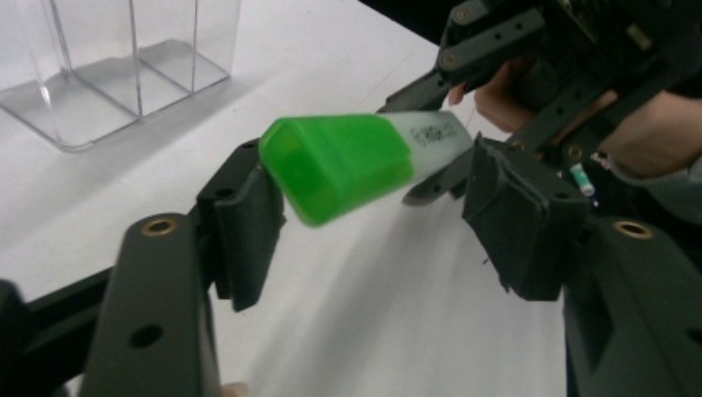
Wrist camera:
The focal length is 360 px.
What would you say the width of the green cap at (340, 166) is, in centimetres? The green cap at (340, 166) is roughly 2.5 centimetres across.
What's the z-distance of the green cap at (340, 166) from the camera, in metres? The estimated depth of the green cap at (340, 166) from the camera is 0.087 metres.
